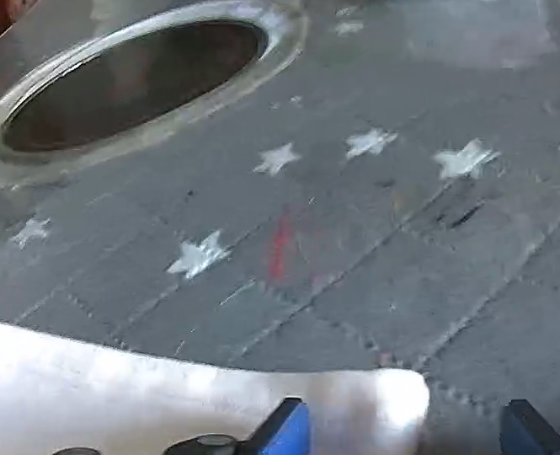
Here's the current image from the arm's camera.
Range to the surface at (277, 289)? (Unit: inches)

9.3

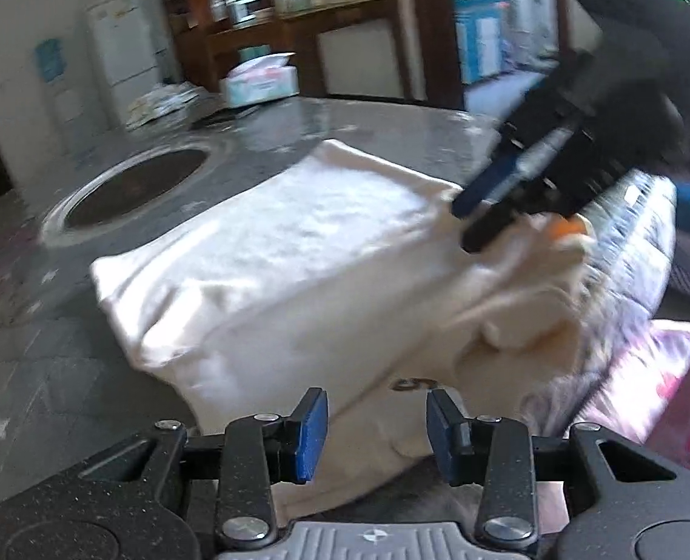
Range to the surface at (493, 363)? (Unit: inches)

8.0

